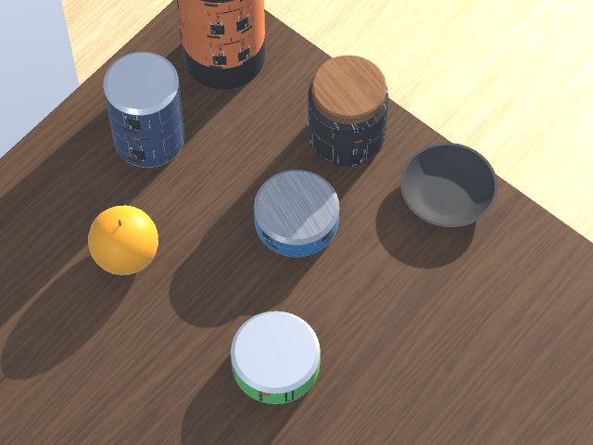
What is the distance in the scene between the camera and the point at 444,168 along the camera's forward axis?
5.551ft

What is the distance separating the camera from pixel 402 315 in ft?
5.309

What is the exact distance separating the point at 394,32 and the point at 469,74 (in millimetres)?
147

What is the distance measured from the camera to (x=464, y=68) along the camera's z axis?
2715 millimetres

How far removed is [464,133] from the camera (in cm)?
265.6

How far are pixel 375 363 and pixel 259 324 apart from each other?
0.120 m

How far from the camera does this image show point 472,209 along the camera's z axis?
1667mm

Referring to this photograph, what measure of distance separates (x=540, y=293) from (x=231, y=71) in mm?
392

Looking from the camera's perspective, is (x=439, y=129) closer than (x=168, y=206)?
No

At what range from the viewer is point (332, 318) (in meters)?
1.617

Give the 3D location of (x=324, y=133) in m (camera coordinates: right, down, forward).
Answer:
(0.028, -0.089, 1.648)

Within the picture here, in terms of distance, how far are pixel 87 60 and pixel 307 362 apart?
1281mm

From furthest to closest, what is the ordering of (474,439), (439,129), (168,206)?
(439,129), (168,206), (474,439)

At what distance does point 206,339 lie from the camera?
5.268 feet

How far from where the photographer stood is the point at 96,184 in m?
1.688

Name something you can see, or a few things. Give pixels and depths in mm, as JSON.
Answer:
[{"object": "can", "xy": [275, 357], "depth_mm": 1559}, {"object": "jar", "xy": [347, 110], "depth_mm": 1616}]

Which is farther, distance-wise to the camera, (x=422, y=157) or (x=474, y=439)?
(x=422, y=157)

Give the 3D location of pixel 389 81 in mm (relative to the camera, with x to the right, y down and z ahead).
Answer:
(153, -232, 2703)
